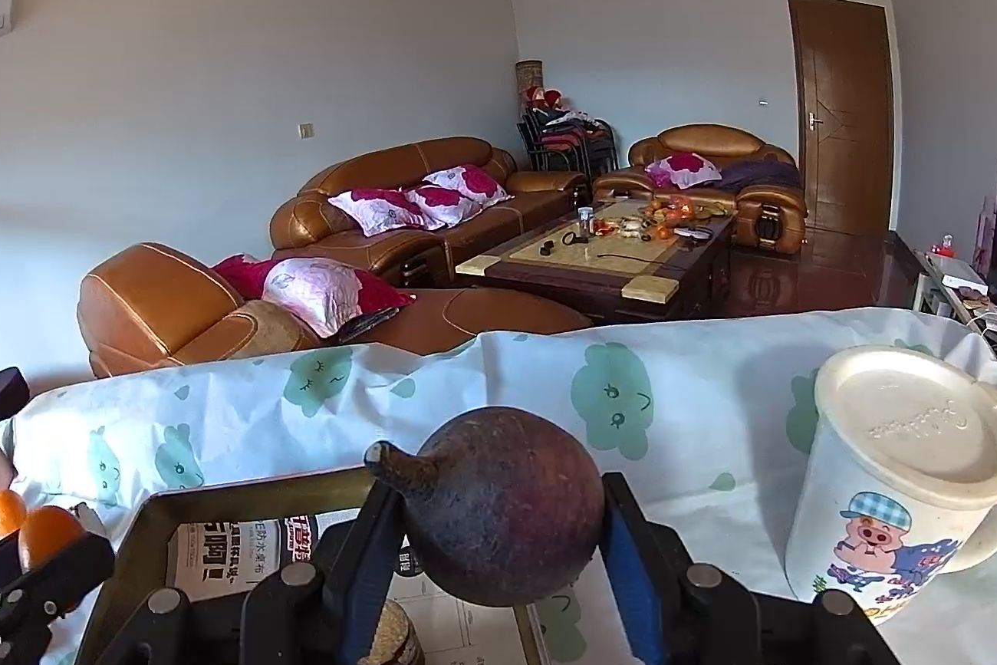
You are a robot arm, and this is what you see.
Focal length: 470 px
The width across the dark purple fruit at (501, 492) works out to 45 mm.
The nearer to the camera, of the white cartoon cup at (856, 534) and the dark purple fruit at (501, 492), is the dark purple fruit.
